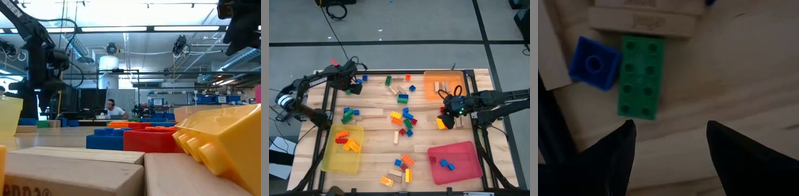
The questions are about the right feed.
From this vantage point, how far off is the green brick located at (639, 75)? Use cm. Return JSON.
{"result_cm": 13.4}
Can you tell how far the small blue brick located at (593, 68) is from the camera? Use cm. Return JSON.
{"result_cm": 13.4}
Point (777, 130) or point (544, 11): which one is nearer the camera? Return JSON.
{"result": "point (544, 11)"}
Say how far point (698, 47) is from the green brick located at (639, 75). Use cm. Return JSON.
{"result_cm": 5.6}
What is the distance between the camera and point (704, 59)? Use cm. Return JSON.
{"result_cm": 15.3}
